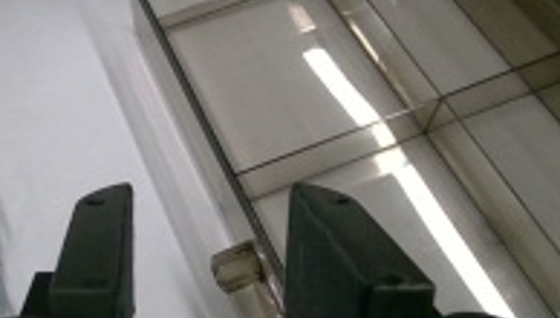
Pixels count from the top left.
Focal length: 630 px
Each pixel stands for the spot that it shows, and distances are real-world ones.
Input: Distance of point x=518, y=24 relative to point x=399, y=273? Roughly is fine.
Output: 0.16 m
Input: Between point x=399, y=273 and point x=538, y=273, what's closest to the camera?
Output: point x=399, y=273
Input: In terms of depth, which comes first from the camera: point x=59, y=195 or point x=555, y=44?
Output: point x=59, y=195
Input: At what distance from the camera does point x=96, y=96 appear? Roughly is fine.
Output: 0.20 m
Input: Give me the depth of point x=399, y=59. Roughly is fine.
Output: 0.22 m
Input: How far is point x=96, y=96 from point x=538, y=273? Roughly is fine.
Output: 0.14 m
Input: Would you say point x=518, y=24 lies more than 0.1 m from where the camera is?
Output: yes
